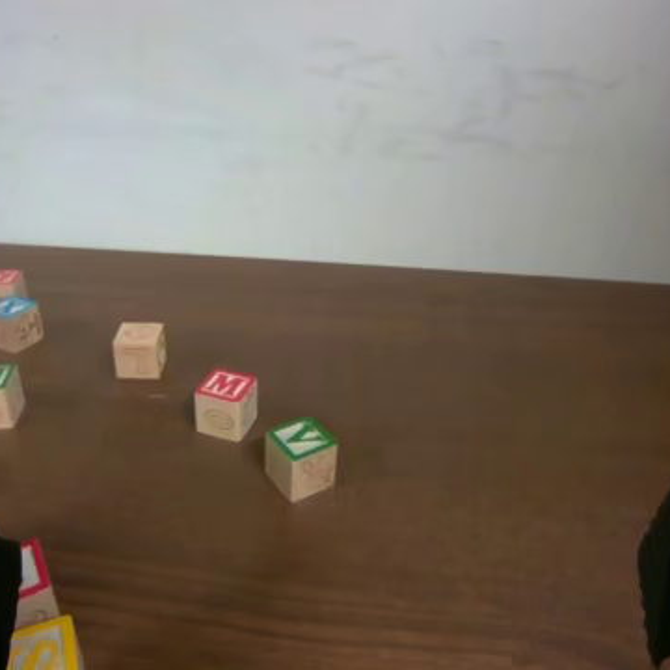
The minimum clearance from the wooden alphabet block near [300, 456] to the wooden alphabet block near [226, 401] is 32 mm.
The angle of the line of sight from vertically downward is 60°.
